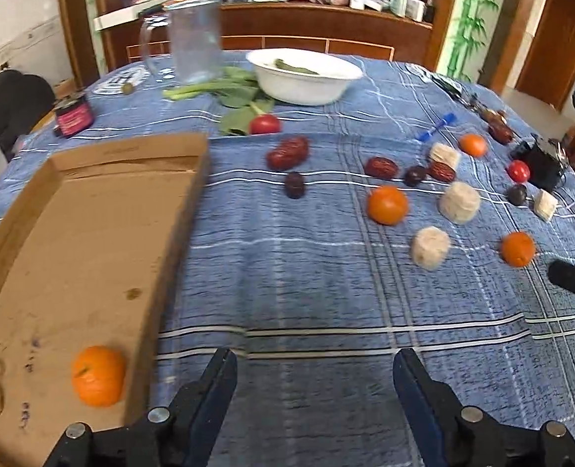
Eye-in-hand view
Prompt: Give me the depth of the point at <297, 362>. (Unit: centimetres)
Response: 16.7 cm or so.

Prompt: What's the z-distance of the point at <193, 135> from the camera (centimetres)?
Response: The camera is 25.5 cm from the point at <193, 135>.

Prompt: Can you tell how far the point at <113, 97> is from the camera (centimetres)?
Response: 44.1 cm or so.

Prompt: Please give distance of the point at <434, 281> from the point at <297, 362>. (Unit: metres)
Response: Estimated: 0.117 m.

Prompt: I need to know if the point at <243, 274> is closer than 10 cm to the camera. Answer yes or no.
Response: No.

